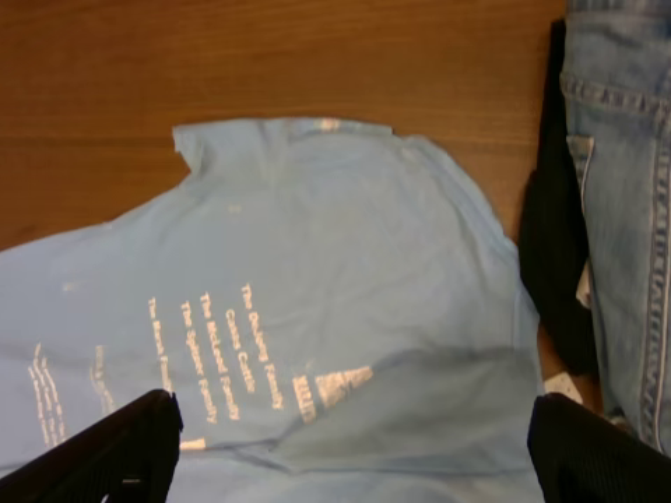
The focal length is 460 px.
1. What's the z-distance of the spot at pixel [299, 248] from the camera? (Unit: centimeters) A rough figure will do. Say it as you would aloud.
forty centimetres
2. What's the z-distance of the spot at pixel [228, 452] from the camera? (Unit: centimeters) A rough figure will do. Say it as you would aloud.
thirty-nine centimetres
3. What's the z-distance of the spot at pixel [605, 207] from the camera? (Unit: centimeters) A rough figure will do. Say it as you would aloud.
twenty-eight centimetres
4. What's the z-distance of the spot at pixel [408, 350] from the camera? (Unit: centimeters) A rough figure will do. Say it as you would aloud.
thirty-seven centimetres
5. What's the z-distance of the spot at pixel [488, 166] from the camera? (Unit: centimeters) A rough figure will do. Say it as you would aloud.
thirty-eight centimetres
